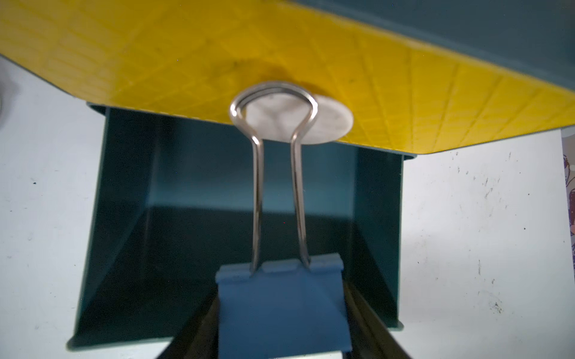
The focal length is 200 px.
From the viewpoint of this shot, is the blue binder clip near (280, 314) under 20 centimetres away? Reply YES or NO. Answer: YES
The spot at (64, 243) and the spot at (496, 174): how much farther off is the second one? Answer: 13.5 centimetres, approximately.
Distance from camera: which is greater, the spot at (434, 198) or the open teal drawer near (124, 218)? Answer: The spot at (434, 198) is the more distant one.
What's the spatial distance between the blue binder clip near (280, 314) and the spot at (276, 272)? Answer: 1.4 centimetres or so.
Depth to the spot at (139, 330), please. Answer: Estimated at 10.3 centimetres.
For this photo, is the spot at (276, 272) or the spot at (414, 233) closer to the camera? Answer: The spot at (276, 272) sits closer.
